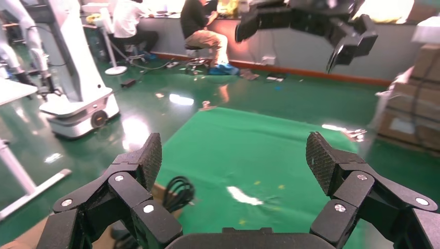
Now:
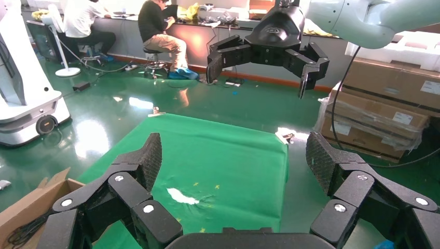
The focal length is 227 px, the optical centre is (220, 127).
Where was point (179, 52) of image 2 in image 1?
[219, 47]
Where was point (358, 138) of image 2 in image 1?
[427, 138]
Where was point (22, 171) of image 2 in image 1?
[79, 162]
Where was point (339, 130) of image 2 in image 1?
[400, 129]
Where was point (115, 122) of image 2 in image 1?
[159, 118]
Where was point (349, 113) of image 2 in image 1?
[415, 109]
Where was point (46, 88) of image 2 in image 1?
[99, 86]
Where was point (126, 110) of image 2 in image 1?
[167, 106]
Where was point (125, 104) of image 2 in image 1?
[166, 100]
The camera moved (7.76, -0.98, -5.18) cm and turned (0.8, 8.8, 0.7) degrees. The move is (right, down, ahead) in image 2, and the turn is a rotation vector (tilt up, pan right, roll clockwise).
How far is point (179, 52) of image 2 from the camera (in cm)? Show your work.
Same point in image 1: (219, 47)
Lens distortion: small
Corrected for the turn = (219, 47) rotated by (-0.8, -8.8, -0.7) degrees = (183, 50)
Shift in x = 183 − 179 = 4 px, too small to triangulate
Depth by eye ≈ 334.1 cm
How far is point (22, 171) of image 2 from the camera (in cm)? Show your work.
Same point in image 1: (79, 162)
Lens distortion: small
Corrected for the turn = (79, 162) rotated by (-0.8, -8.8, -0.7) degrees = (25, 172)
Shift in x = 25 − 22 = 3 px, too small to triangulate
Depth by eye ≈ 172.0 cm
